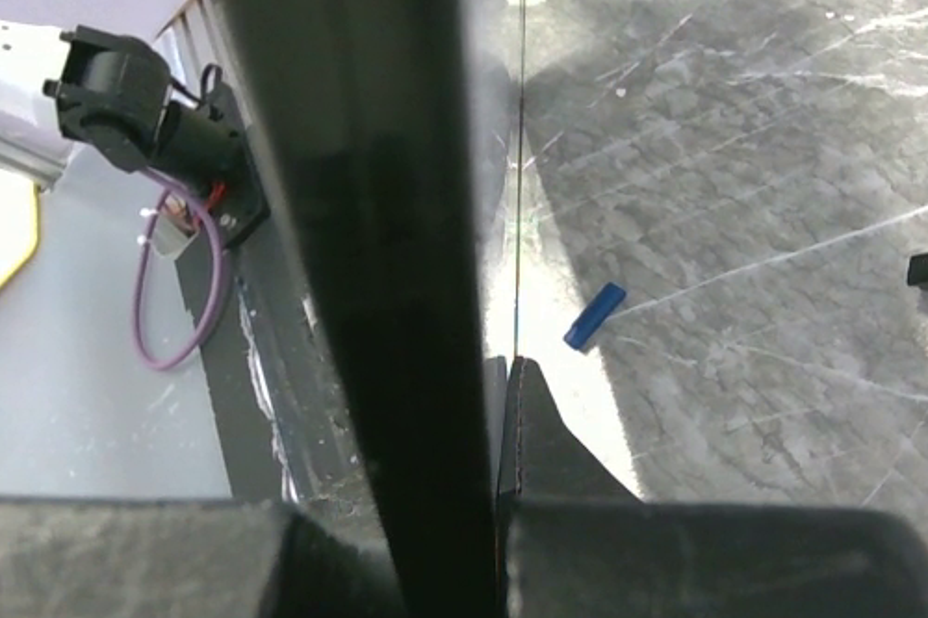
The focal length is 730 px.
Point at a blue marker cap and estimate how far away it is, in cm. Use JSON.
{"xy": [605, 303], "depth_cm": 39.2}
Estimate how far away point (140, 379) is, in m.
0.617
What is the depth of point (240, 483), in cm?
50.1
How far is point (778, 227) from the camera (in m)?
0.357
